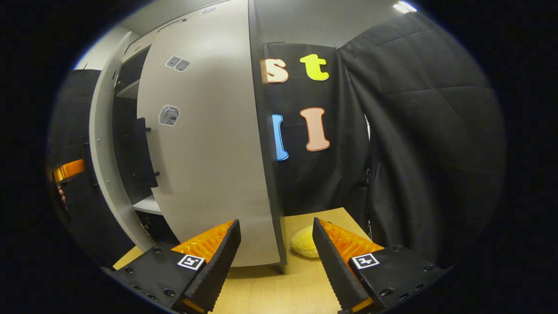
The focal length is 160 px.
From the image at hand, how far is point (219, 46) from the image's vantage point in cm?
20.9

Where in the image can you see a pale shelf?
[148,205]

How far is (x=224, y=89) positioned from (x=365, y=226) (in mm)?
1175

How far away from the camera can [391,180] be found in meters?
0.69

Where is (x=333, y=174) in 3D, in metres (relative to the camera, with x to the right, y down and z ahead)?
(0.401, 0.143, 1.064)

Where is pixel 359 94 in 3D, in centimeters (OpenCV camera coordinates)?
(55.8, -49.1, 87.7)

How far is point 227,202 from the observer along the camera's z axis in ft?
0.91

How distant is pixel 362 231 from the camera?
58.1 centimetres

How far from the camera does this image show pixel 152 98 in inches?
8.36

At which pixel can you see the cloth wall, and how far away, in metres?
(401, 140), 0.602 metres

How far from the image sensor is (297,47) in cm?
90.9

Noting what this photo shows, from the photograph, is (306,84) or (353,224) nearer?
(353,224)

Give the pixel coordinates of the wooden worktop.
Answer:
(275, 294)

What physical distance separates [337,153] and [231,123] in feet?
3.13

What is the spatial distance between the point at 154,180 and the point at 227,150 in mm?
165

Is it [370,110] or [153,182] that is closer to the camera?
[153,182]

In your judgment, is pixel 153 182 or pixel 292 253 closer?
pixel 153 182

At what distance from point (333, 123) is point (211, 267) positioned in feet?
3.63

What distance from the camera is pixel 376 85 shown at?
27.12 inches

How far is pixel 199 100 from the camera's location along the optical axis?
0.23m
